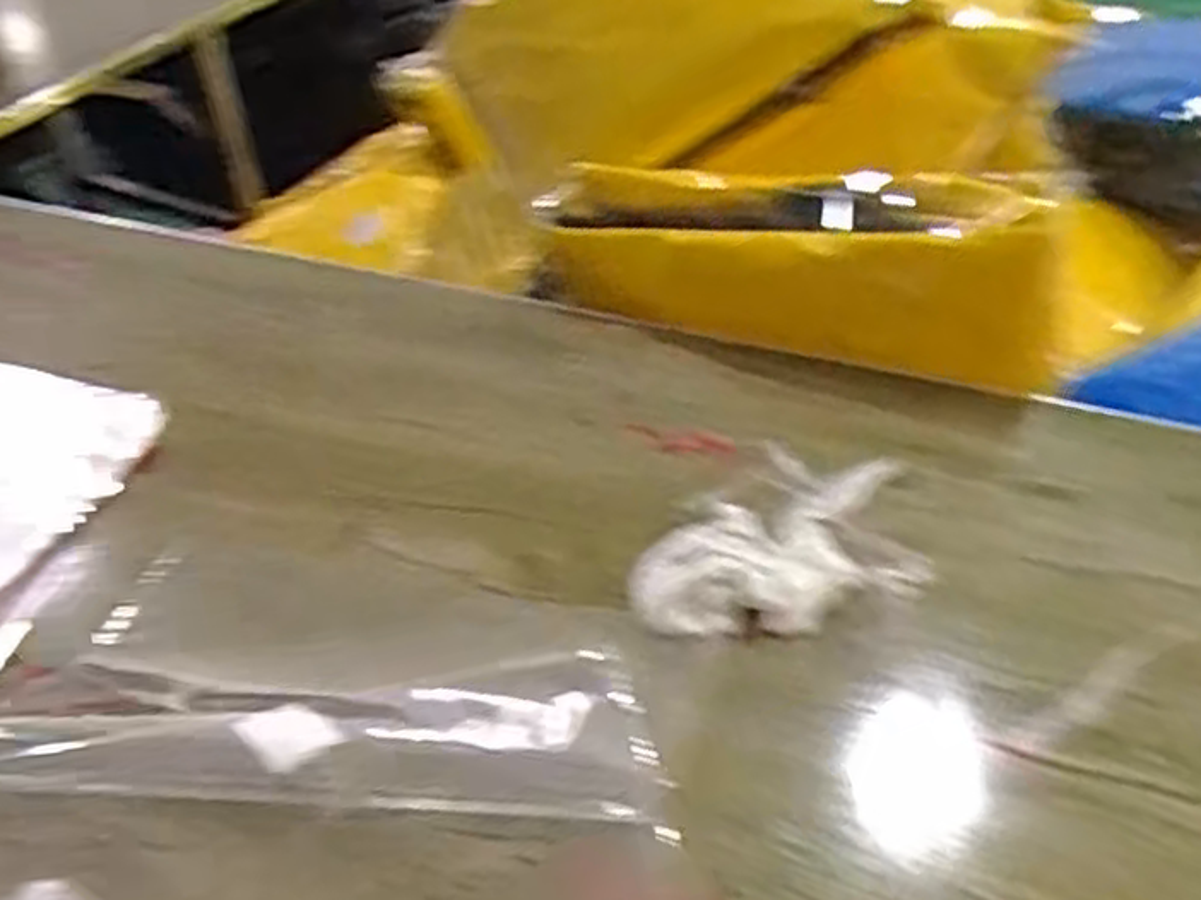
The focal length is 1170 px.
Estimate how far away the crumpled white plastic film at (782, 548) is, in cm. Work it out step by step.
Edge pixels: (643, 625), (908, 549)
Actual span ≈ 14.0 cm
Span in the image = sqrt((908 - 643)^2 + (625 - 549)^2) = 276 px
Depth = focal length * actual span / span in the image = 1170 * 14.0 / 276 = 59.3 cm
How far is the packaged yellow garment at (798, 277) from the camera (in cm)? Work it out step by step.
Edge pixels: (537, 211), (1056, 280)
Actual span ≈ 33.0 cm
Span in the image = sqrt((1056 - 537)^2 + (280 - 211)^2) = 524 px
Depth = focal length * actual span / span in the image = 1170 * 33.0 / 524 = 73.7 cm
